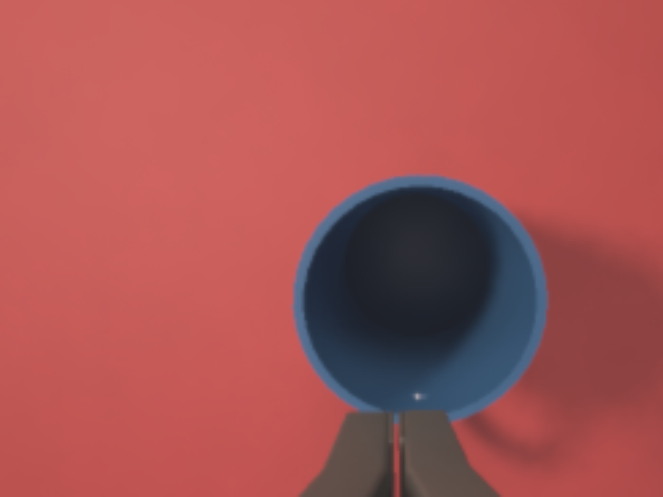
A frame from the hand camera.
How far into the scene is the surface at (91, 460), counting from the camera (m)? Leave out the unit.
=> 0.301
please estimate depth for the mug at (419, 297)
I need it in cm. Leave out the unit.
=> 26.9
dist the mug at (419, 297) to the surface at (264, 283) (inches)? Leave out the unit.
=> 2.9
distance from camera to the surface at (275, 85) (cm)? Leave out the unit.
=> 27.6
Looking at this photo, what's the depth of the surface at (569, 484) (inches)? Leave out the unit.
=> 10.6
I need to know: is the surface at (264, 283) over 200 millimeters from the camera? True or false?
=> True
